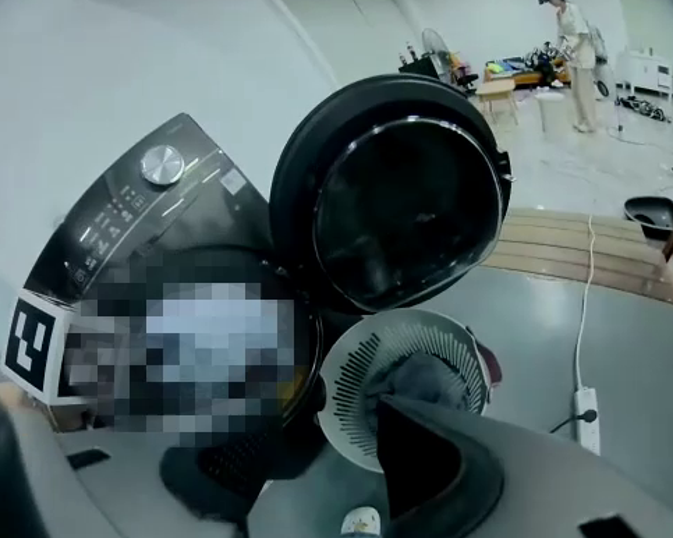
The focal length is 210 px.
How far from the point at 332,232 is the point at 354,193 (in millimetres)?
69

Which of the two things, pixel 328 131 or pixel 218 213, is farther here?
pixel 218 213

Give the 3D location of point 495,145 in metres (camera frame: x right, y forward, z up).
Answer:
(0.275, 0.296, 0.223)

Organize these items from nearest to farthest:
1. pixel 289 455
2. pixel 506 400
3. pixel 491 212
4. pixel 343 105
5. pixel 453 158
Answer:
pixel 343 105 → pixel 453 158 → pixel 491 212 → pixel 506 400 → pixel 289 455

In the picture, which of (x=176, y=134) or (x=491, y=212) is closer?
(x=176, y=134)

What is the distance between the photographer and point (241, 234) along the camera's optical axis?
36.1cm

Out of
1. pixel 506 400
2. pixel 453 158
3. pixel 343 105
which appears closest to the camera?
pixel 343 105

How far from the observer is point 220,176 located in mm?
324

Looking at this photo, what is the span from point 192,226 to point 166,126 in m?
0.179

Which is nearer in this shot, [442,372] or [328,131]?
[328,131]

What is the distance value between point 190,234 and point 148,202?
8.1cm

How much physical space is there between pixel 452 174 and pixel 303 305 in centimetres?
40.1

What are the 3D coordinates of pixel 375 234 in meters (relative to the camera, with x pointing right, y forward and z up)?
(0.066, 0.355, 0.059)

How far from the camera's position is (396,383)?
0.489 meters

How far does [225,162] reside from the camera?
32.8 cm

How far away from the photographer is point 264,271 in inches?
16.11

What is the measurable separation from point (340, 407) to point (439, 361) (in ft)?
0.976

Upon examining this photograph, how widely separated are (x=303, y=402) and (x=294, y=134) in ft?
1.913

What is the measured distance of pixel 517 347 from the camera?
47.7 cm

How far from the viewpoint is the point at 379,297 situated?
16.52 inches

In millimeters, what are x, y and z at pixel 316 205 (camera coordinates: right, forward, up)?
(-28, 302, 93)

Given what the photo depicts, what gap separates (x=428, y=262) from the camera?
1.362 ft

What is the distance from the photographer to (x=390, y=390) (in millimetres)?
507
